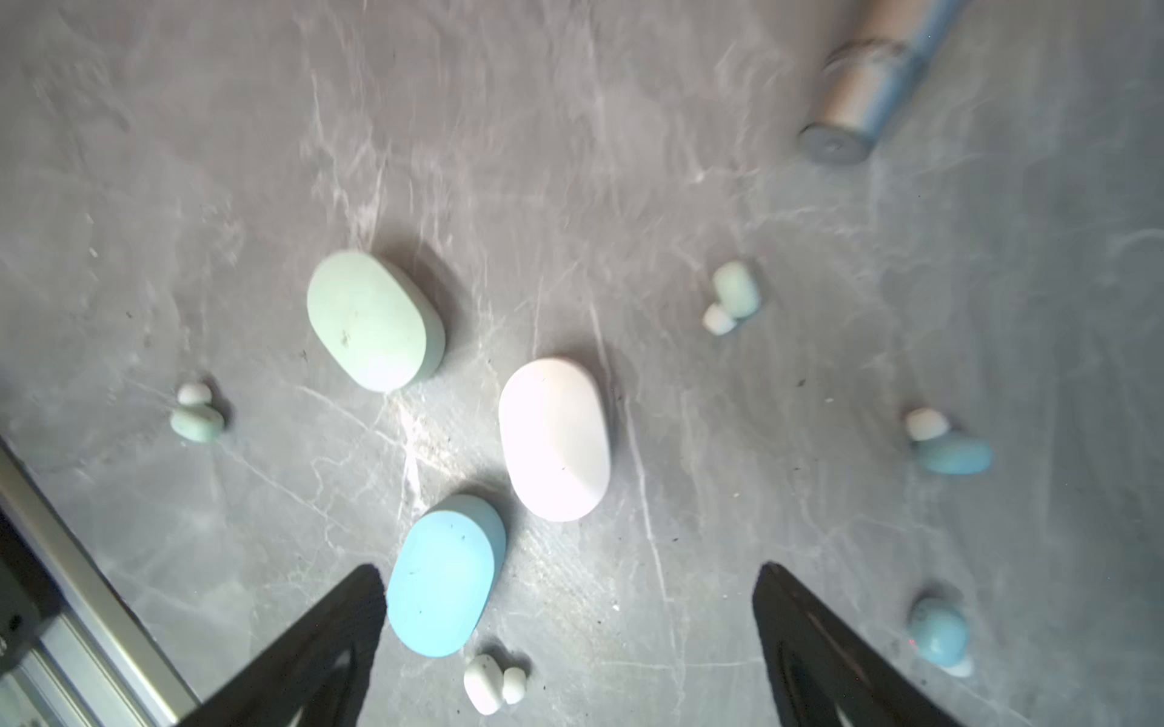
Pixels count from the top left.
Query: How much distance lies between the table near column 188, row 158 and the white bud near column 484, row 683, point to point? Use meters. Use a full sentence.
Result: The direct distance between the table near column 188, row 158 and the white bud near column 484, row 683 works out to 0.272m.
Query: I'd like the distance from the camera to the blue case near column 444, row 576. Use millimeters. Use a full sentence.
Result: The blue case near column 444, row 576 sits 163mm from the camera.
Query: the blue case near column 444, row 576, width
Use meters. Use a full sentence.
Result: Width-wise, the blue case near column 444, row 576 comes in at 0.040m.
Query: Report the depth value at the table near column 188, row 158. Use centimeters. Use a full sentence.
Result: Looking through the camera, the table near column 188, row 158 is about 20.2cm away.
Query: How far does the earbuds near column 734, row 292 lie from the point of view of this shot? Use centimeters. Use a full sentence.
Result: In camera coordinates, the earbuds near column 734, row 292 has a depth of 15.6cm.
